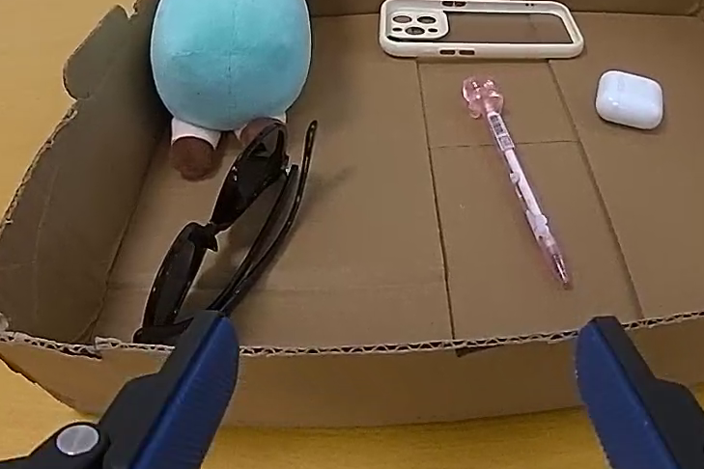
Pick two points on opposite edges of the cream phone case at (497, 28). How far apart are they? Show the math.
True size ~ 15.4 cm
Edge pixels: (378, 27), (580, 30)
Size in pixels = sqrt((580 - 378)**2 + (30 - 27)**2) = 202 px
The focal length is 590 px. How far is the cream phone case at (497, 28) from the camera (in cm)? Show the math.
Depth = focal length * true size / size in pixels = 590 * 15.4 / 202 = 45.0 cm
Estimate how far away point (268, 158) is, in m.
0.290
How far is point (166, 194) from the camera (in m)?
0.312
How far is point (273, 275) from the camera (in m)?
0.270
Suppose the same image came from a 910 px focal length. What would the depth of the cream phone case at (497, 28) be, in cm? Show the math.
Depth = focal length * true size / size in pixels = 910 * 15.4 / 202 = 69.4 cm
